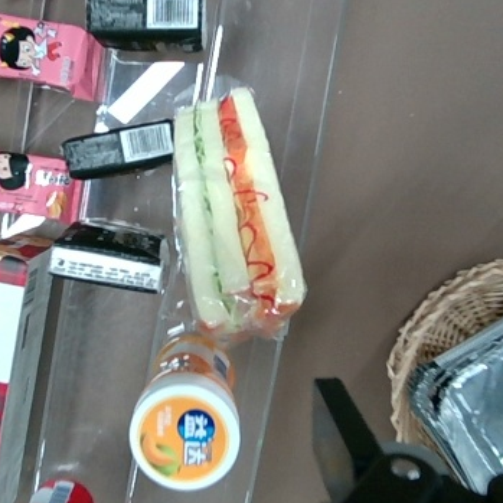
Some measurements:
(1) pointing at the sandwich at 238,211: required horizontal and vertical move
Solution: right by 3.3 centimetres; up by 2.9 centimetres
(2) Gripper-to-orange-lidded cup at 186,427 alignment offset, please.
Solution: right by 0.7 centimetres; down by 7.5 centimetres
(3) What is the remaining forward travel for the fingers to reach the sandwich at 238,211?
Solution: 12.6 centimetres
